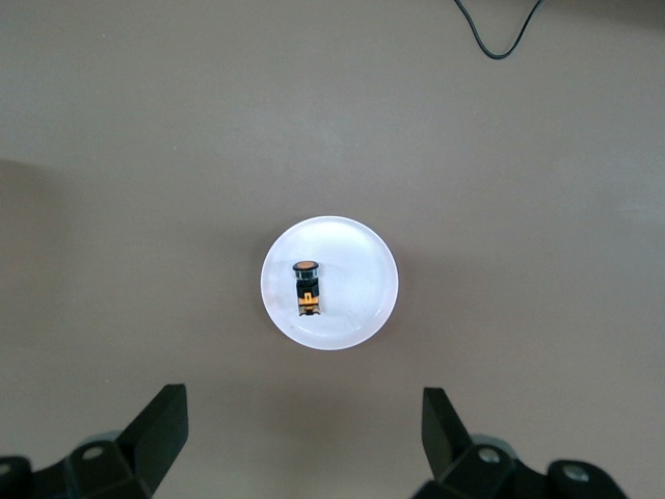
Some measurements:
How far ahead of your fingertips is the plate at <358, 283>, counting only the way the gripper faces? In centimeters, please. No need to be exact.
39 centimetres

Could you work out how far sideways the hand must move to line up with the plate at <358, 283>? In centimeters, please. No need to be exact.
right: 5 centimetres

